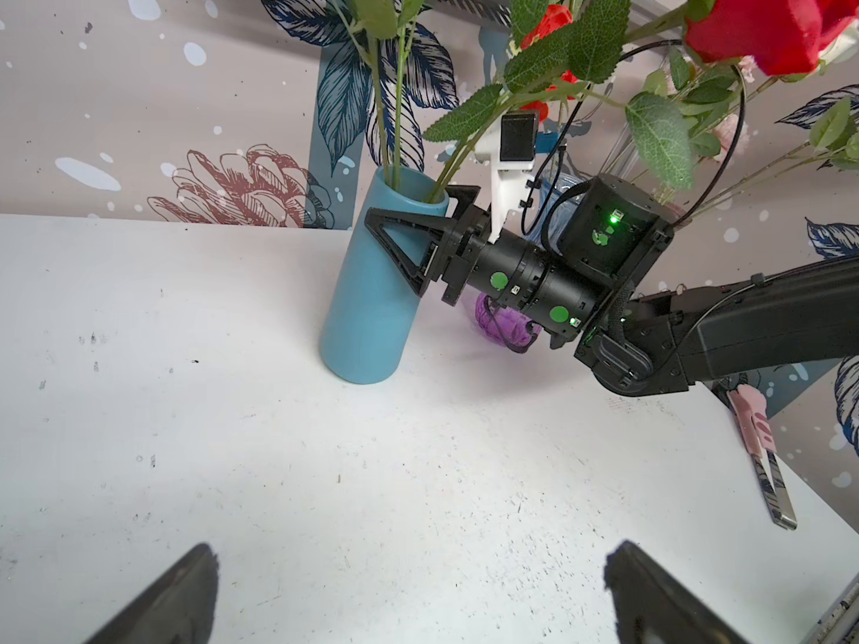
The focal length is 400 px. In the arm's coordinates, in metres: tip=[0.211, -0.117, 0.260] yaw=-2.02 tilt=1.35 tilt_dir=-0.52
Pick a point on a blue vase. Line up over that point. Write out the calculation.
Blue vase: at (368, 308)
Spot straight below the gripper: below the picture
Gap right in the picture ≈ 0.004 m
Gap up in the picture ≈ 0.285 m
Picture right, in the arm's axes = (cos(yaw), sin(yaw)) = (cos(-2.02), sin(-2.02)) = (-0.434, -0.901)
Picture up, in the arm's axes = (-sin(yaw), cos(yaw)) = (0.901, -0.434)
Move = gap right * picture right + gap up * picture up = 0.004 * (-0.434, -0.901) + 0.285 * (0.901, -0.434) = (0.255, -0.127) m
Goal = tip + move = (0.211, -0.117) + (0.255, -0.127) = (0.466, -0.244) m
Distance to move = sqrt(0.255^2 + (-0.127)^2) = 0.285 m
Lined up to begin with (within 0.02 m)? 0.285 >= 0.02, so no
